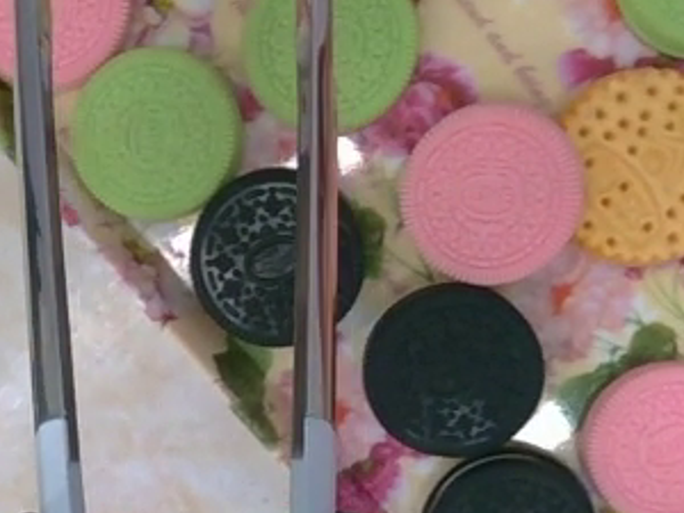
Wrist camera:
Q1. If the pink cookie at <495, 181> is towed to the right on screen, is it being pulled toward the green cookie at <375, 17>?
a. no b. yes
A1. a

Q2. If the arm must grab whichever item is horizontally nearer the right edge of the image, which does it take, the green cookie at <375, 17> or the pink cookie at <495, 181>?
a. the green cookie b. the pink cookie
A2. b

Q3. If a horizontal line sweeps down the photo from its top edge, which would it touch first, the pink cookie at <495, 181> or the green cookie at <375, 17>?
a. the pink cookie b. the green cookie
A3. b

